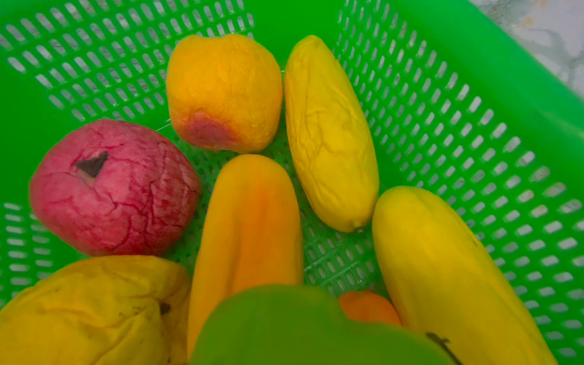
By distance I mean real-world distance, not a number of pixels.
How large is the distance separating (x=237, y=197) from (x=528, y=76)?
132 mm

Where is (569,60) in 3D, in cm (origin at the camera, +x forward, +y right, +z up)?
(21.8, 23.0, 9.5)

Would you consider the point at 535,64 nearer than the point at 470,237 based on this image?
Yes

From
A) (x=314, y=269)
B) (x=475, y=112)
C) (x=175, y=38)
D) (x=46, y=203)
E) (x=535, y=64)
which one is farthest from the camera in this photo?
(x=175, y=38)

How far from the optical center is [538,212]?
0.12m

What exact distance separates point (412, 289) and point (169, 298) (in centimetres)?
10.7

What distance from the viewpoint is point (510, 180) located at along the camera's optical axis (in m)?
0.12

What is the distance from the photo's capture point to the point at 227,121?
162 millimetres

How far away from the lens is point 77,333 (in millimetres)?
111

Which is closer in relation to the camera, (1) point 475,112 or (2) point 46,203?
(1) point 475,112

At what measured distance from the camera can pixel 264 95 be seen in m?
0.17

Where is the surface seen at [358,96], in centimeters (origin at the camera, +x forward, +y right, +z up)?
(19.1, 4.6, 5.4)

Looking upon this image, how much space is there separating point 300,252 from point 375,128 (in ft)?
0.31

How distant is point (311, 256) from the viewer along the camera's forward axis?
0.580 feet

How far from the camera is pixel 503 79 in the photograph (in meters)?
0.11

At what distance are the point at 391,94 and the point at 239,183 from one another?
98mm

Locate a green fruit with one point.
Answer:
[310,360]

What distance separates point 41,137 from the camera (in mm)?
191
